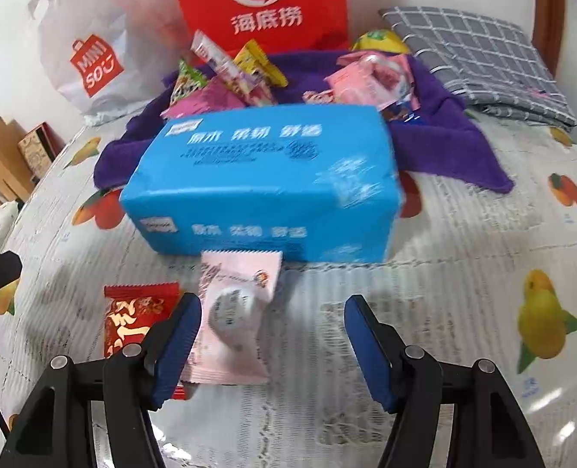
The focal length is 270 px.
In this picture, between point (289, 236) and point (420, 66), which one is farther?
point (420, 66)

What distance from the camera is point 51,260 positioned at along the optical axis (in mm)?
183

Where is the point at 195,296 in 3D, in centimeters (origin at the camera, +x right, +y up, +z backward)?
(-3.9, -2.6, -10.5)

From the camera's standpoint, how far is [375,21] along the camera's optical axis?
0.33m

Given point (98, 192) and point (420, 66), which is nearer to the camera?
point (98, 192)

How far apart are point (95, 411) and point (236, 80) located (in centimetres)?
27.8

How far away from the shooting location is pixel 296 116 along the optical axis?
0.482ft

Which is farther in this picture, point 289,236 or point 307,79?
point 307,79

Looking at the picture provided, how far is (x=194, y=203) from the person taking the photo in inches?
5.07

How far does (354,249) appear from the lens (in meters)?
0.14

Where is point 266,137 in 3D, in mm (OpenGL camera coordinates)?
(-12, 52, -136)

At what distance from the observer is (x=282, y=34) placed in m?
0.29

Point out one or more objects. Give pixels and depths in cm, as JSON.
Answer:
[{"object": "blue tissue pack", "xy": [267, 183], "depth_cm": 11.9}, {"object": "pink snack pack", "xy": [233, 316], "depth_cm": 12.2}]

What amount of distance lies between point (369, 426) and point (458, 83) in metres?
0.33

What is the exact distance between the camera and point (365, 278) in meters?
0.15

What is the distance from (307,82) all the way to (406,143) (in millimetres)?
186

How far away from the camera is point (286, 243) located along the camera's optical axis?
5.68 inches

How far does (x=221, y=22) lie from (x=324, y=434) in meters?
0.44
